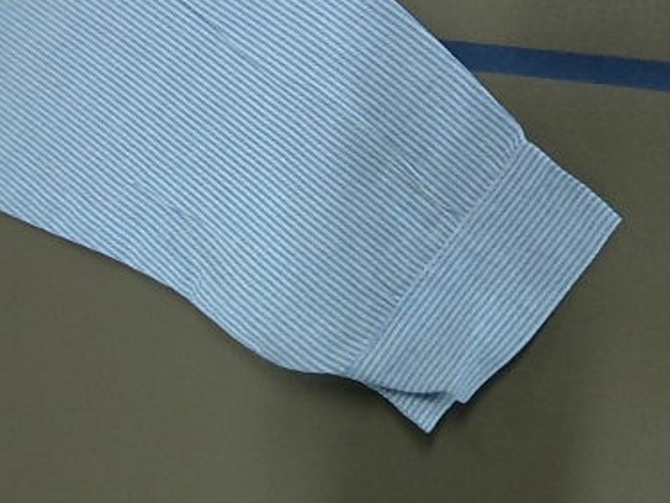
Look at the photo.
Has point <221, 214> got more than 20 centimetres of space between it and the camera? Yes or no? Yes.
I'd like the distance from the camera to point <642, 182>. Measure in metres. Around 0.281 metres.
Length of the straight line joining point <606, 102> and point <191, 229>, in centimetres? Around 16.0 centimetres.
